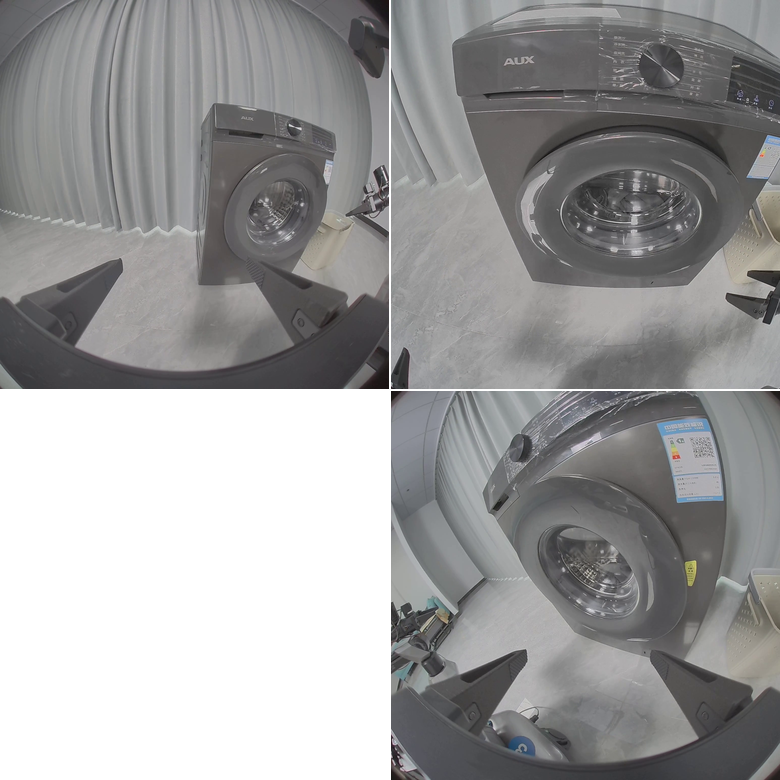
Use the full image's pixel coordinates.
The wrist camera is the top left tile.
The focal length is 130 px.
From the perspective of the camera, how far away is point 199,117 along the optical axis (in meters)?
0.82

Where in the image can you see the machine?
(262, 192)

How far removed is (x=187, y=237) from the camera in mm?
1054

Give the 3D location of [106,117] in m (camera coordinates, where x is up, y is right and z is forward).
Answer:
(0.553, -0.607, 0.720)

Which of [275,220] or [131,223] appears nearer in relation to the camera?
[275,220]

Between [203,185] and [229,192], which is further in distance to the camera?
[203,185]

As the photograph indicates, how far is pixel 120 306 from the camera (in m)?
0.46

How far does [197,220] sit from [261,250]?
581mm

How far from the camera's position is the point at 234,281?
0.63 meters

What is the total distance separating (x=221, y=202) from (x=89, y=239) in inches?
44.19

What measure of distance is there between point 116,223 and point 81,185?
450mm

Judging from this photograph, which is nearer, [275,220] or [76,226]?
[275,220]

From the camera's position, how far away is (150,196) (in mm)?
1012

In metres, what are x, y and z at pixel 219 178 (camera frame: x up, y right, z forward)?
(0.055, 0.083, 0.441)

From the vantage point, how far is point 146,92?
2.446 ft

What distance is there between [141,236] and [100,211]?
420mm

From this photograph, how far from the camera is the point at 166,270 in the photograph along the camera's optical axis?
0.73 metres

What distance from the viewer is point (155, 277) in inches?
26.38
